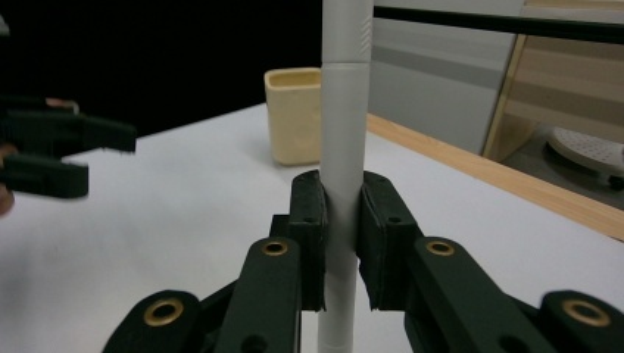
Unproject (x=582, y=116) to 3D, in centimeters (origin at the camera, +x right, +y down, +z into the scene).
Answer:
(96.8, -21.2, 113.5)

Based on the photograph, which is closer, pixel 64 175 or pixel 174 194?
pixel 64 175

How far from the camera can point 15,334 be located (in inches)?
9.44

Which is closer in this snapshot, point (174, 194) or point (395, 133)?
point (174, 194)

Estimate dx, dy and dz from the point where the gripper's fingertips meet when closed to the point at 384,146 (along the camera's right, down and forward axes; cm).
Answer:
(10.1, -5.1, 36.5)

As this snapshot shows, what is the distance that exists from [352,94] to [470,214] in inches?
12.58

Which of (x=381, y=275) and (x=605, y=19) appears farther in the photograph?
(x=605, y=19)

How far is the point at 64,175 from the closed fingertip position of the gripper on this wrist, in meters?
0.170

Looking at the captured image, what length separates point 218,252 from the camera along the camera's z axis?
30.6 centimetres

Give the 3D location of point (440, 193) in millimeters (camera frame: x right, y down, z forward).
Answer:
(152, 20, 376)

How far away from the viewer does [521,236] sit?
1.025ft

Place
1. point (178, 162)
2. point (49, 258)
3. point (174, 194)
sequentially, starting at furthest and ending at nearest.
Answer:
1. point (178, 162)
2. point (174, 194)
3. point (49, 258)

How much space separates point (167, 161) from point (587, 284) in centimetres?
49.0

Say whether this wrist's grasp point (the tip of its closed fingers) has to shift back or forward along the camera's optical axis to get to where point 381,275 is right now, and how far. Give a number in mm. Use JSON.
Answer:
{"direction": "back", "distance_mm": 41}

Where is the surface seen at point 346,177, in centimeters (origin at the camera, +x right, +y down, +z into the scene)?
(0.9, 0.0, 8.0)

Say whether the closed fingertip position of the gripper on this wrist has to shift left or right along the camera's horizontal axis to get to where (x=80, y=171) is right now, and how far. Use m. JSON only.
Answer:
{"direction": "left", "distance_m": 0.147}

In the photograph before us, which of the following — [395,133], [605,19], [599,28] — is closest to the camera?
[395,133]

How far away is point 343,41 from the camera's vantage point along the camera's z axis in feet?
0.227

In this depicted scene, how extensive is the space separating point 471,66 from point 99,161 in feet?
4.530

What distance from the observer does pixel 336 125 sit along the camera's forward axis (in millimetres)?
75

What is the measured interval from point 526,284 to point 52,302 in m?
0.395

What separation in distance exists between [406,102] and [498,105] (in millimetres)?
439

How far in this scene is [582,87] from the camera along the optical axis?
1104 mm

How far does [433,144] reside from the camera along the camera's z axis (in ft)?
1.693

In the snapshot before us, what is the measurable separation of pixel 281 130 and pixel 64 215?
0.266 m

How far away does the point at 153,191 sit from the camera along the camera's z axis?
392 millimetres

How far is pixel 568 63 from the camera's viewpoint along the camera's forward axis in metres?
1.105
